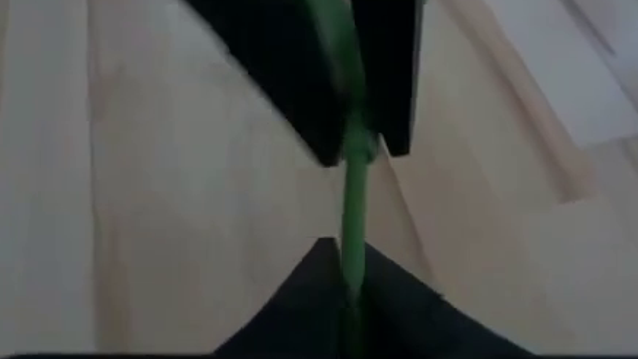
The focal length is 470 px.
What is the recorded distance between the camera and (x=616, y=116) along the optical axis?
0.245m

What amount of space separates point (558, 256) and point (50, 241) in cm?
21.7

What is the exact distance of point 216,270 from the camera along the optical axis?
195 millimetres

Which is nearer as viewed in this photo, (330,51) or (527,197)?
(330,51)

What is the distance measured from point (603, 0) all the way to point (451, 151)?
0.500 ft

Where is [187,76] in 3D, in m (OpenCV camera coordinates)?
(-0.069, -0.054, 0.245)

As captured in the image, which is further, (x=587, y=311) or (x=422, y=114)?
(x=422, y=114)

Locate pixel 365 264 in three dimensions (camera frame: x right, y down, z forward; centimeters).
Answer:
(0.9, 1.6, 8.9)

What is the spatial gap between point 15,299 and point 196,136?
0.336 ft

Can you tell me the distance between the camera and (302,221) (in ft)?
0.682

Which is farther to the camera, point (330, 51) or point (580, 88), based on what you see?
point (580, 88)

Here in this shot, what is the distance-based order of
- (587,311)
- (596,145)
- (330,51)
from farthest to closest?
(596,145)
(587,311)
(330,51)

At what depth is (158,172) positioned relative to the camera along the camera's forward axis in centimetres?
21.6

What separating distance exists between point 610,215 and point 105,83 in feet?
0.823

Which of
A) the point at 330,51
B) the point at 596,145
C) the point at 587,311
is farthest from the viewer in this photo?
the point at 596,145

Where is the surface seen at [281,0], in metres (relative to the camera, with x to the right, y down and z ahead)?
(-0.007, -0.033, 0.087)

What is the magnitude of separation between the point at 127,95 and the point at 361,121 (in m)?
0.174

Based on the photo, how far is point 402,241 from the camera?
0.675 ft

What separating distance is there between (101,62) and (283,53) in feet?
0.636

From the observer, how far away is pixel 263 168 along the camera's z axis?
0.220 metres

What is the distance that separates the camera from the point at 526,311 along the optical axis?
0.194 metres

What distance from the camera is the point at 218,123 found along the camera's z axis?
231 mm

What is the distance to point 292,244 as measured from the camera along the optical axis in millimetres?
203
